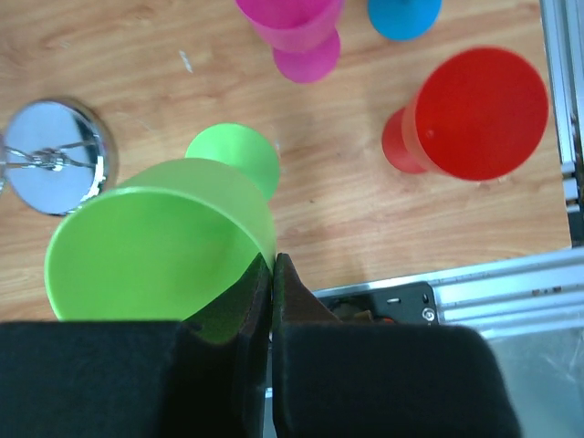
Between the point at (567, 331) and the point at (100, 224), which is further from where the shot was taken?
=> The point at (567, 331)
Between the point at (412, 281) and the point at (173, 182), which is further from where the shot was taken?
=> The point at (412, 281)
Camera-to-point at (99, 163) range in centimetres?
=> 42.3 cm
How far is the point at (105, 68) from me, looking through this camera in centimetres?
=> 42.6 cm
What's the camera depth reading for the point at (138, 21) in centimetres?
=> 41.2 cm
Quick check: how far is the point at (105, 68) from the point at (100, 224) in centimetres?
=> 36.6 cm
